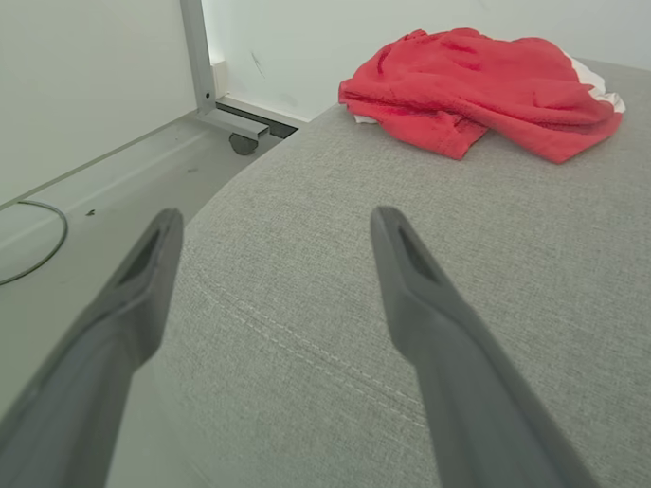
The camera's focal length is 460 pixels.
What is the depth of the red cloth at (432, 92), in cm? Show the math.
Physical size ~ 19.5 cm
Edge pixels: (339, 89), (596, 98)
Size in the image = sqrt((596 - 339)**2 + (98 - 89)**2) = 257 px
Distance from the camera = focal length * physical size / size in the image = 460 * 19.5 / 257 = 34.9 cm
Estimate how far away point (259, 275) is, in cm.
28.9
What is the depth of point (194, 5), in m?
0.891
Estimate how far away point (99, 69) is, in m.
0.800
